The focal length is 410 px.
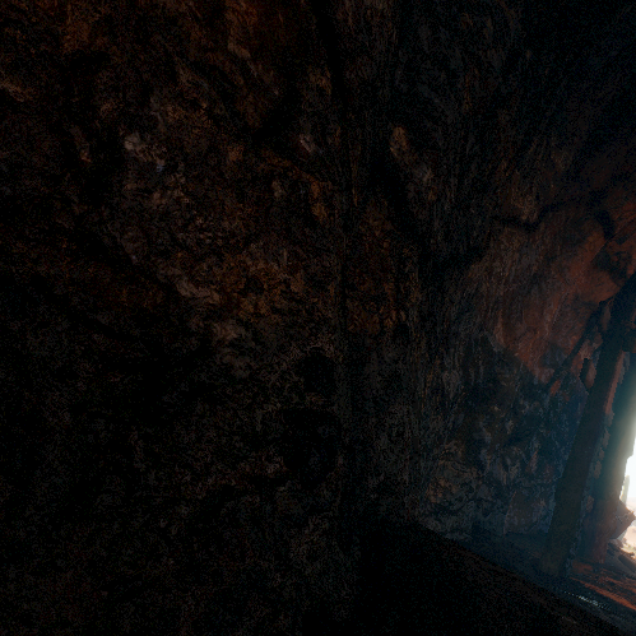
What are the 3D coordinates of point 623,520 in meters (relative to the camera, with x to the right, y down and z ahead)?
(7.46, 4.99, 10.64)

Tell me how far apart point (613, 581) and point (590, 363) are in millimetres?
2850

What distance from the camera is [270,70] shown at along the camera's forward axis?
1.33 meters

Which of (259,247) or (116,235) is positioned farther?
(259,247)

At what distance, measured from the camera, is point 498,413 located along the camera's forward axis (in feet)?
15.2

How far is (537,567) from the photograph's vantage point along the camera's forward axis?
467 centimetres

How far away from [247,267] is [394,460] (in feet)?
3.91

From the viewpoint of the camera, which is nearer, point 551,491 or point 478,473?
point 478,473

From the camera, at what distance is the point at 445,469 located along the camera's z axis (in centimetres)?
449

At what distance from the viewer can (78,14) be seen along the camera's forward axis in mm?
1013

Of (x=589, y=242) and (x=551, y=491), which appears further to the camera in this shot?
(x=551, y=491)

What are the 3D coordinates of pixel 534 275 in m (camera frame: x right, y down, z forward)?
(2.22, -0.43, 4.42)

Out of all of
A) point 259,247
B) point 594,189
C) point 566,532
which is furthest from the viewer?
point 566,532

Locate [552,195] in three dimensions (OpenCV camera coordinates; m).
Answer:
(2.26, -1.19, 4.18)

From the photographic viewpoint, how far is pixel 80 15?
1017 mm

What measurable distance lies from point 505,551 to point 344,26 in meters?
5.36

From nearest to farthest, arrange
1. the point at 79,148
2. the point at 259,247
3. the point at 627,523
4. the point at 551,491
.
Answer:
the point at 79,148 < the point at 259,247 < the point at 551,491 < the point at 627,523

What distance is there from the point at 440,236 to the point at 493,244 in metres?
1.15

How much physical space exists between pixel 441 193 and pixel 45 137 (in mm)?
1986

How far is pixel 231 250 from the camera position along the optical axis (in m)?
1.24

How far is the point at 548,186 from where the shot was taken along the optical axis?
4086 millimetres

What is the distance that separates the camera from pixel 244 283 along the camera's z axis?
123 centimetres

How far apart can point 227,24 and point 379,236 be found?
44.3 inches
